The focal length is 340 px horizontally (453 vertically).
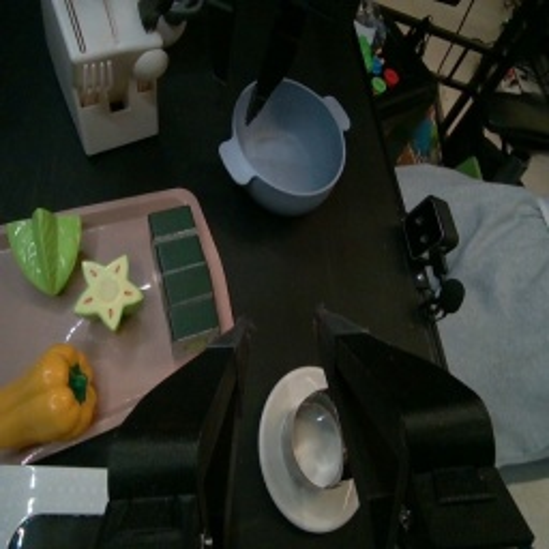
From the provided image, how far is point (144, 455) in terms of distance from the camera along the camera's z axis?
70 mm

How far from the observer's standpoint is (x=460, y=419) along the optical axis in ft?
0.24

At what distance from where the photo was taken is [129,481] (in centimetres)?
6.9

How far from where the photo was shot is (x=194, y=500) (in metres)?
0.07

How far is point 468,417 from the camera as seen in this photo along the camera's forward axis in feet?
0.24

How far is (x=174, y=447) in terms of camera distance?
2.77 inches

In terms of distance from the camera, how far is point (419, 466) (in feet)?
0.23

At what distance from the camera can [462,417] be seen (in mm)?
72
